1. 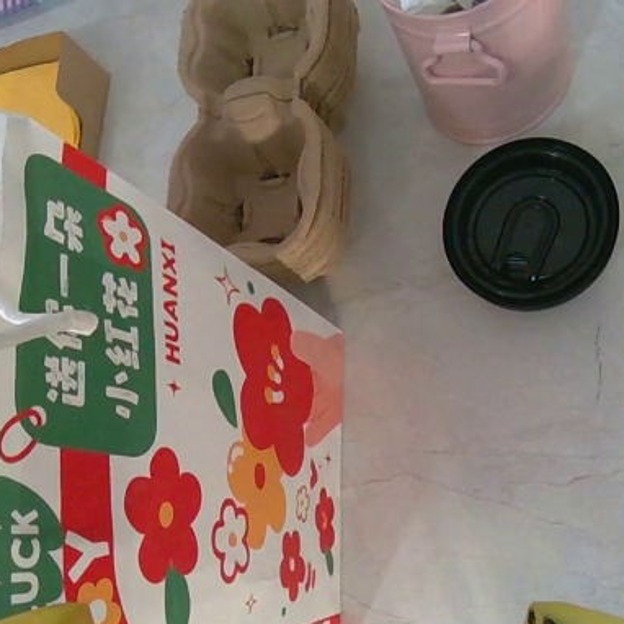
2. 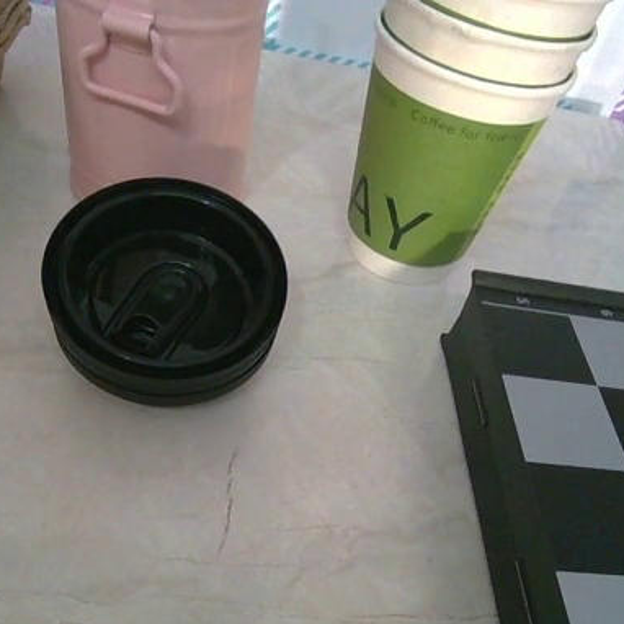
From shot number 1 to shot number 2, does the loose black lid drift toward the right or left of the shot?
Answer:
left
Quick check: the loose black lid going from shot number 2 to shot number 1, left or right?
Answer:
right
